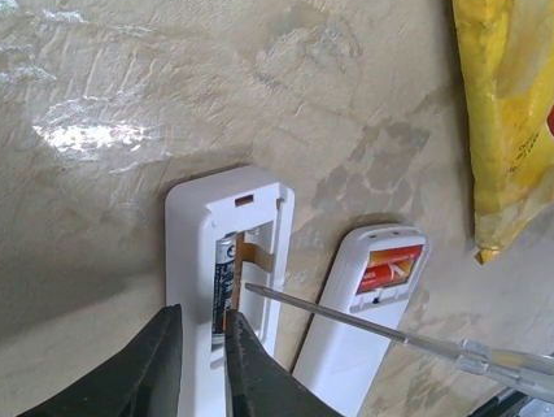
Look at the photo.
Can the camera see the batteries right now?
yes
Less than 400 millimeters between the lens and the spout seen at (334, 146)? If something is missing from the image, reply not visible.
not visible
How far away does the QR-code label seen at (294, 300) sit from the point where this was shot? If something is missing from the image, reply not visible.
not visible
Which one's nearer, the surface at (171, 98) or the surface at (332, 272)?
the surface at (171, 98)
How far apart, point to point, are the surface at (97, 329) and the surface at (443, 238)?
202 millimeters
